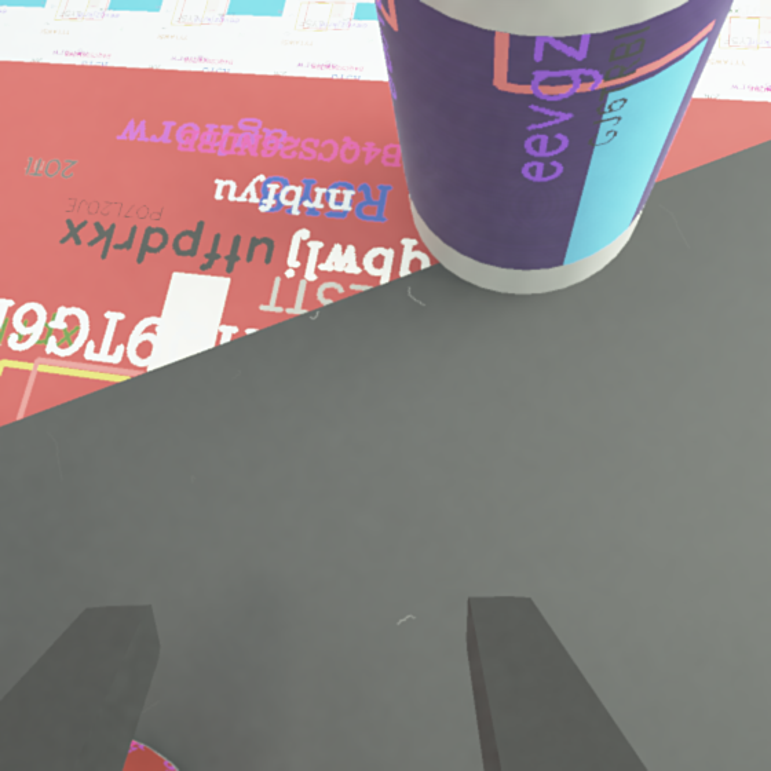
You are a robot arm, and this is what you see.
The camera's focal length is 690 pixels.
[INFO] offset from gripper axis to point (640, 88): right 0.053 m, up 0.061 m
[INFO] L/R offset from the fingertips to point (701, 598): right 0.084 m
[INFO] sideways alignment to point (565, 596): right 0.053 m
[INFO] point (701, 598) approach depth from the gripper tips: 0.055 m
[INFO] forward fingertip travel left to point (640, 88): 0.056 m
